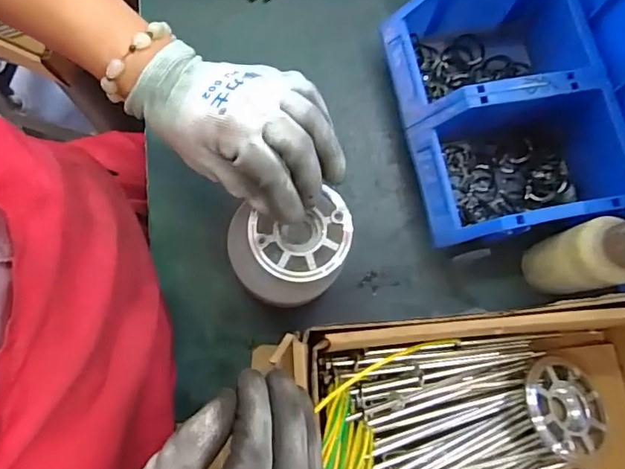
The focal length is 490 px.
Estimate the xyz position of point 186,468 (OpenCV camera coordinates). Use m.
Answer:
(-0.062, 0.114, 0.244)

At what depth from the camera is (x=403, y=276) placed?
43.4cm

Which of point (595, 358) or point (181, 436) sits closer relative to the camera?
point (181, 436)

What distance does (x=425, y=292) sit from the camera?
0.433 m

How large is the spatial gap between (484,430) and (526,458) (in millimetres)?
33

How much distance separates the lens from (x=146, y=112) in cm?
30.9

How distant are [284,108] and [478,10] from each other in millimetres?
241

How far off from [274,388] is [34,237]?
14.3 centimetres

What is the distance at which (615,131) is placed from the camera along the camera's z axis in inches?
16.56

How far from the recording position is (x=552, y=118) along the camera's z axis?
443mm

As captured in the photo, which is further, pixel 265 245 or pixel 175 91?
pixel 265 245

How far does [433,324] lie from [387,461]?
0.363ft

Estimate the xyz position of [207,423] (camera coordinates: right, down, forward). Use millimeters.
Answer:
(-53, 95, 251)

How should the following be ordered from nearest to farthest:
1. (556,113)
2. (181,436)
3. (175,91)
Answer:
1. (181,436)
2. (175,91)
3. (556,113)

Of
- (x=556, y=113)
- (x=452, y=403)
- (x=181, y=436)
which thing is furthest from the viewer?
(x=556, y=113)

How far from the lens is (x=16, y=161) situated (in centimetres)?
22.0

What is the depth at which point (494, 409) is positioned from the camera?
1.281 feet

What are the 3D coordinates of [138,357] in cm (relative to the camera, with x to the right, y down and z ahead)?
(-10.8, 7.6, 30.4)

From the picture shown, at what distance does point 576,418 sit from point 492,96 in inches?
9.80

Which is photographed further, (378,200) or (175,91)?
(378,200)

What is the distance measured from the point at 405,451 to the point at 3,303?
0.945ft

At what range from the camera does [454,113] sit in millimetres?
400

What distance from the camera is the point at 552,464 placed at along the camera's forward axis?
378 mm
